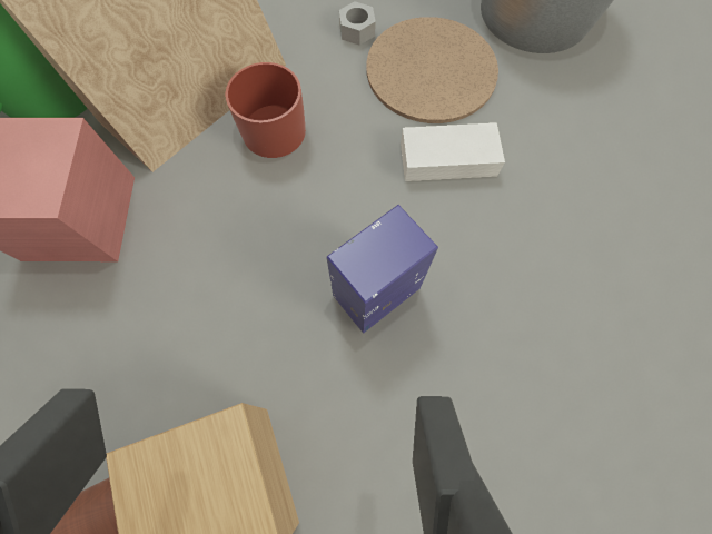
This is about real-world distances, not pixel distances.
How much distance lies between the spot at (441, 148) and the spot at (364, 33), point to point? 118 millimetres
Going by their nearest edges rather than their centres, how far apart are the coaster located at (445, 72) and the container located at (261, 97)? 55 millimetres
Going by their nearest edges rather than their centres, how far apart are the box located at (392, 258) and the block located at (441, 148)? 54 millimetres
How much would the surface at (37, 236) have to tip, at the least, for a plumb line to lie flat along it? 0°
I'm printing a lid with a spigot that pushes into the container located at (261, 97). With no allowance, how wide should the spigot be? 44 millimetres
